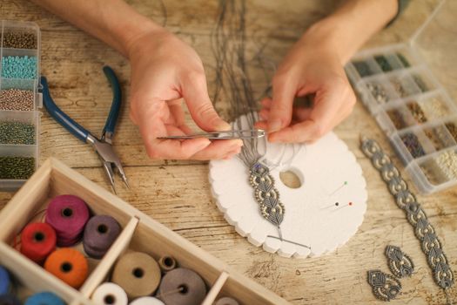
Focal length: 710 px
how far away is the blue-handled pliers from the camera in this shot
Measure in centimetres. Use a full sentence. -> The z-distance from the camera to the blue-handled pliers is 69.6 centimetres.
Between point (438, 197) and the beige thread spool at (137, 274), which is at greater depth? Use a full sentence. -> Between point (438, 197) and the beige thread spool at (137, 274), the greater distance from the camera belongs to point (438, 197).
Let me check the distance from point (370, 64) to point (331, 59). Measure in centimetres. Tell me briefly. -> From point (370, 64) to point (331, 59) it is 10.3 centimetres.
